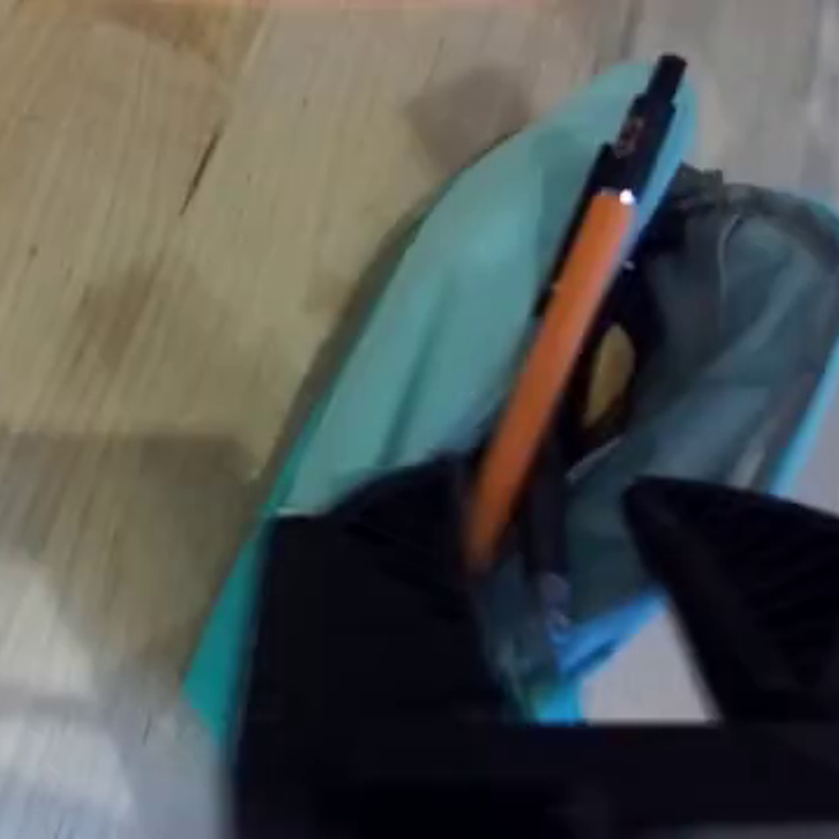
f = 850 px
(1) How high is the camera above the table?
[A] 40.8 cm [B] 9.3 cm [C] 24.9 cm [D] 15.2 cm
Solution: C
